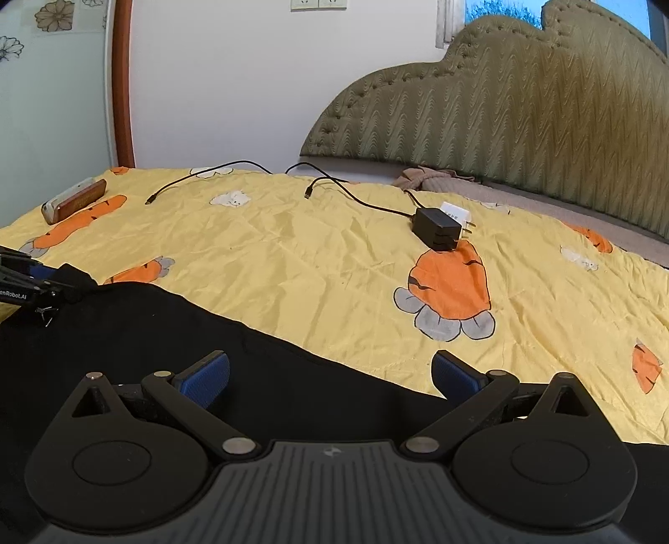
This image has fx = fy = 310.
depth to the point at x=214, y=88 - 0.86 m
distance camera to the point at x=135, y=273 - 0.30 m
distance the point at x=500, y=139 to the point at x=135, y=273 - 0.99 m
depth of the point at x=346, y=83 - 0.81 m
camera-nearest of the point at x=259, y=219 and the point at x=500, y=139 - The point at x=259, y=219
